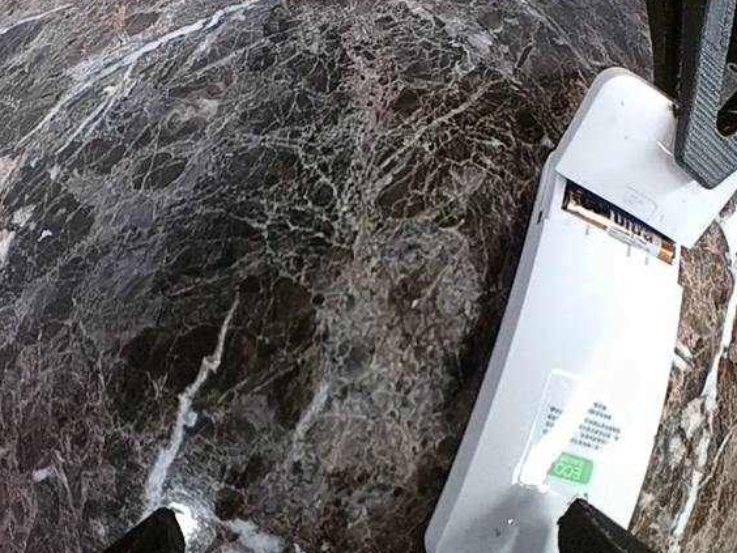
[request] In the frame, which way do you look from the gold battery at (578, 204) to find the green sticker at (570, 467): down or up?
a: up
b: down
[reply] b: down
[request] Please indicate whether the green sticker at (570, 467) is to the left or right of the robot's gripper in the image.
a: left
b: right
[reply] b: right
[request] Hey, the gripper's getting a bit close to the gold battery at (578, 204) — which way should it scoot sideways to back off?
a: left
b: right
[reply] a: left
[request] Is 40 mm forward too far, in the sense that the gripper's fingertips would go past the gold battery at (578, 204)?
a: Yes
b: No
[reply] b: No
